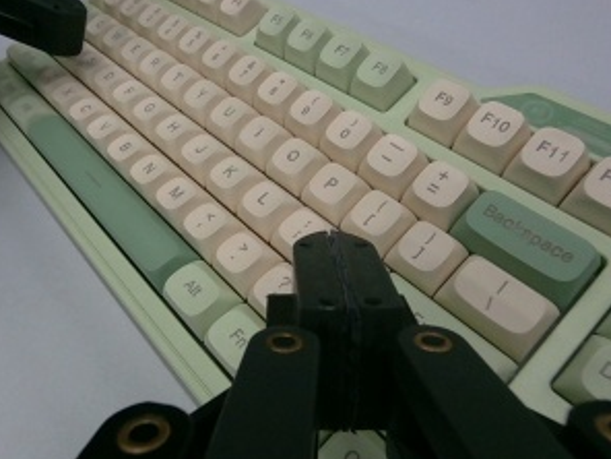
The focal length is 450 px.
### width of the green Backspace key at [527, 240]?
around 1.8 centimeters

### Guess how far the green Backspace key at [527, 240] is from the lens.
around 12.2 centimeters

